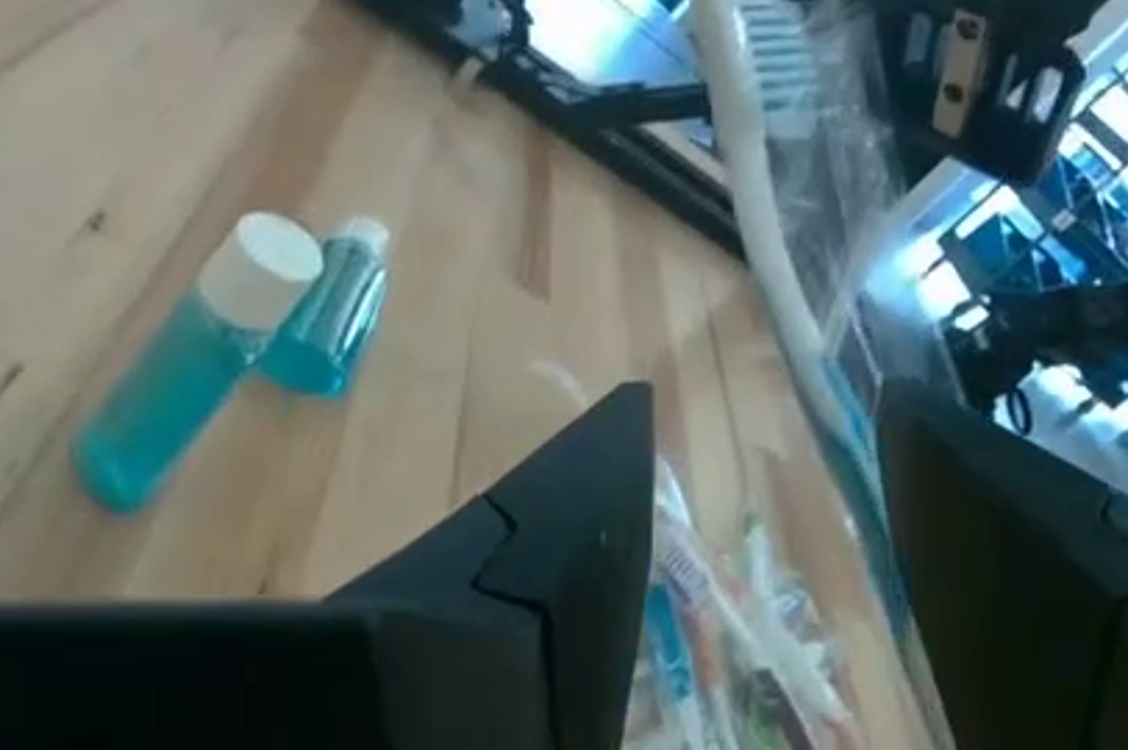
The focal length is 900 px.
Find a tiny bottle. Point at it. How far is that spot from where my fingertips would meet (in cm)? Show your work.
Where the fingertips would meet: at (778, 415), depth ≈ 11.0 cm
Tiny bottle: at (259, 273), depth ≈ 21.3 cm
Ahead = object depth − fingertip depth = 21.3 − 11.0 = 10.3 cm
Right of the fingertips ≈ -11.3 cm
Down from the fingertips ≈ -1.5 cm
Straight-line distance = √(ahead² + right² + down²) = √(10.3² + (-11.3)² + (-1.5)²) = 15.4 cm
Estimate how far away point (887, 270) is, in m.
0.149
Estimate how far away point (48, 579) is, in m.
0.217
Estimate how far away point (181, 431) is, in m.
0.236
